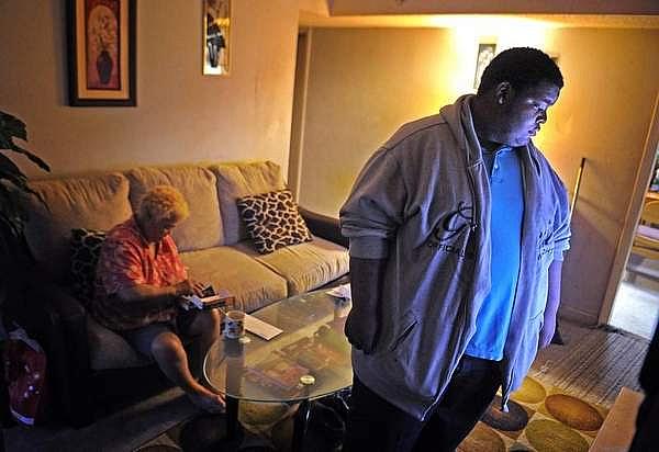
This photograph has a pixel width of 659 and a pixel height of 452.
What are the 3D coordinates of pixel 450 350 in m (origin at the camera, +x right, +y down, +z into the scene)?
(0.26, 0.27, 1.15)

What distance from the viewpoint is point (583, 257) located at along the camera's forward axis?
3.31 m

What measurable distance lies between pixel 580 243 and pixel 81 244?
9.29 ft

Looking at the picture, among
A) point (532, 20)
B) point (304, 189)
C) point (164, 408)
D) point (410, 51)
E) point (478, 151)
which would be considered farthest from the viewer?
point (304, 189)

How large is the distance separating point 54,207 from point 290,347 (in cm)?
120

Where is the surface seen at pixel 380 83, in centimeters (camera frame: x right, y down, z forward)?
(40, -110, 409)

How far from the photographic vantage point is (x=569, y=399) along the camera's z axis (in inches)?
98.2

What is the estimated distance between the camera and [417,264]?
1126 millimetres

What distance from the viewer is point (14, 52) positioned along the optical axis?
7.46 ft

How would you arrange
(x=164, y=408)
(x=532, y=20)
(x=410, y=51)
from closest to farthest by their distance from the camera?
1. (x=164, y=408)
2. (x=532, y=20)
3. (x=410, y=51)

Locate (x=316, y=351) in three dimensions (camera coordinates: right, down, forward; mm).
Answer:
(-48, 478, 2004)

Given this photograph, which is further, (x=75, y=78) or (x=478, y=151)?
(x=75, y=78)

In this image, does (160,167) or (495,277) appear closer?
(495,277)

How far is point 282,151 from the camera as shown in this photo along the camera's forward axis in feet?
11.9

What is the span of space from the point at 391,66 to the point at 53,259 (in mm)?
2774

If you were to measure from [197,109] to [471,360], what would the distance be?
7.62ft

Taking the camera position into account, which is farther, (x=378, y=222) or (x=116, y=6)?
(x=116, y=6)

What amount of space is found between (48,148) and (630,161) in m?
3.11

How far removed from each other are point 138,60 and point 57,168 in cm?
68

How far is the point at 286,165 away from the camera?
371 centimetres

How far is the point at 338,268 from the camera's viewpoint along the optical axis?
9.85ft

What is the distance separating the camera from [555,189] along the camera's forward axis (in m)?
1.31

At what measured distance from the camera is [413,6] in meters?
3.06
